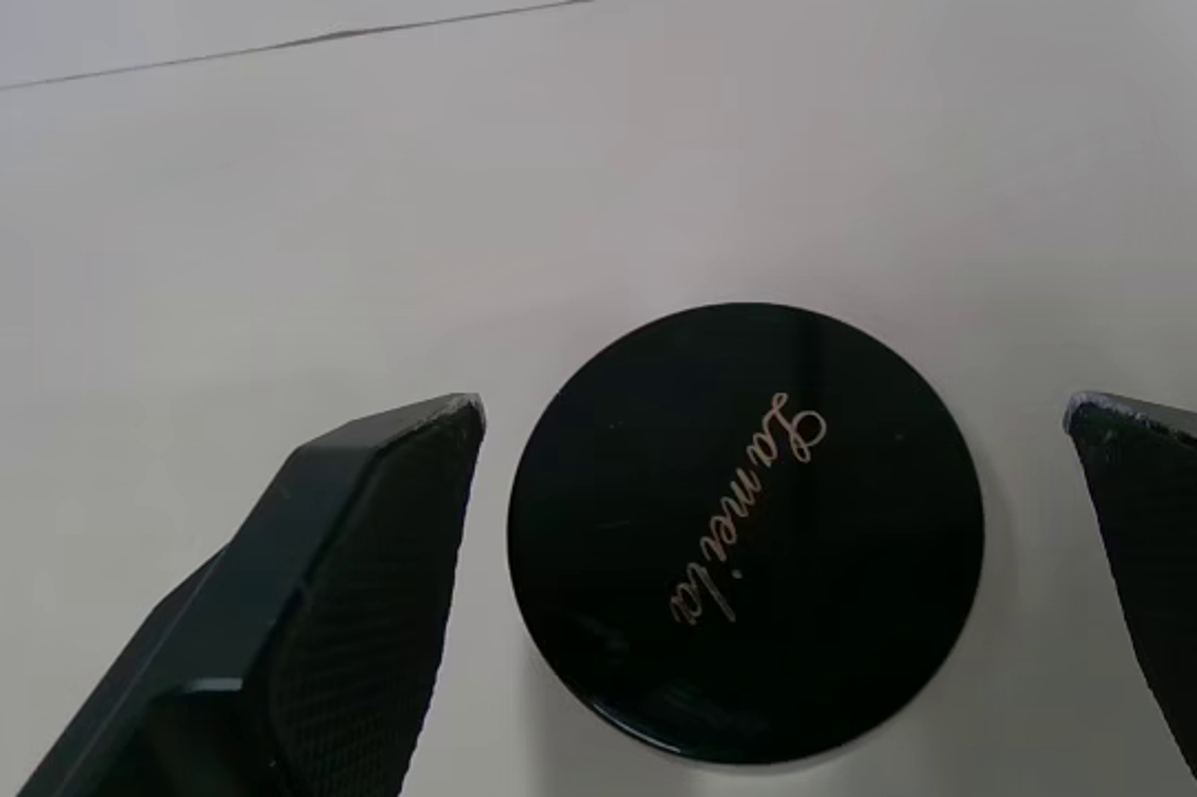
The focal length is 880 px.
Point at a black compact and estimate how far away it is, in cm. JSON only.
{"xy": [747, 522], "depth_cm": 9.1}
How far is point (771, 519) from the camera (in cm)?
9.1
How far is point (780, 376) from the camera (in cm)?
9.7
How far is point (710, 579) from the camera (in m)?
0.089
